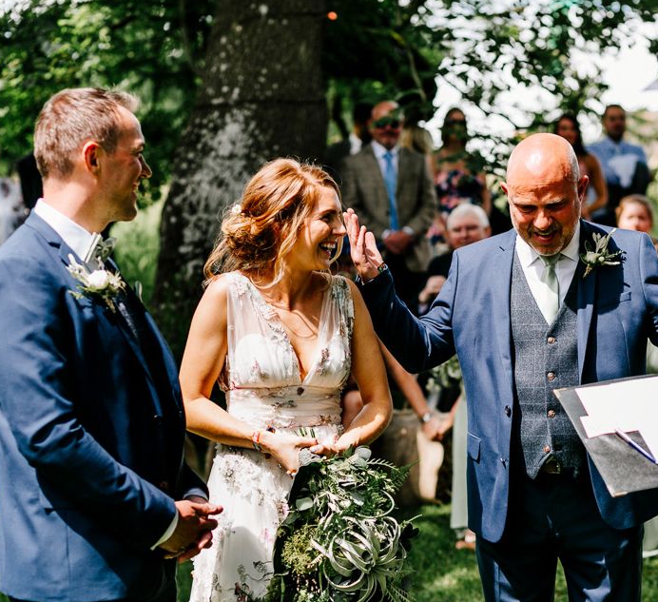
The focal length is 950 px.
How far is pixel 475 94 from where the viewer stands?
7406mm

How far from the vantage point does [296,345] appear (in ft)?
12.0

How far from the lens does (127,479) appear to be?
2.46 meters

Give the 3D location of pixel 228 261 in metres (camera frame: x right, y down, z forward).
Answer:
(-0.40, -0.16, 3.82)

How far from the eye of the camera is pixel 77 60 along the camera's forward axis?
29.1 feet

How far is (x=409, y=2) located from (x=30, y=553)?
6.86 metres

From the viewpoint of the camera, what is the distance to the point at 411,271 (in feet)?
26.2

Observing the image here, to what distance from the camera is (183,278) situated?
7517 mm

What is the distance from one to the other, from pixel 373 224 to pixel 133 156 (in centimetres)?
558

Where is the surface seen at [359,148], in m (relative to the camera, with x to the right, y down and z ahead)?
(0.28, -1.37, 8.50)

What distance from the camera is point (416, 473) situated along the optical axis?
24.1 ft

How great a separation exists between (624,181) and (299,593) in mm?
7789

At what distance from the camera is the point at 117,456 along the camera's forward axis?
2588mm

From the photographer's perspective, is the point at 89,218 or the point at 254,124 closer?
the point at 89,218

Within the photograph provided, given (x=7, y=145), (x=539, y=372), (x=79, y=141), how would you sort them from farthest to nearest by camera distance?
(x=7, y=145)
(x=539, y=372)
(x=79, y=141)

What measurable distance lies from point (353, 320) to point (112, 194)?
1326mm

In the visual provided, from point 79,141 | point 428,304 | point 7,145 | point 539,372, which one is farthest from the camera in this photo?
point 7,145

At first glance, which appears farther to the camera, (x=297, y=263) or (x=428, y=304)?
(x=428, y=304)

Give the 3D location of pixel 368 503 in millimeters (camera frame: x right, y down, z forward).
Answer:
(130, 668, 3128)

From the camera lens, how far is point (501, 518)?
10.8 feet

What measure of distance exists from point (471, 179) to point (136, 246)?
184 inches

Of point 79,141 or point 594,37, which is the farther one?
point 594,37

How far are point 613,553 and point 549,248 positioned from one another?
1.07m
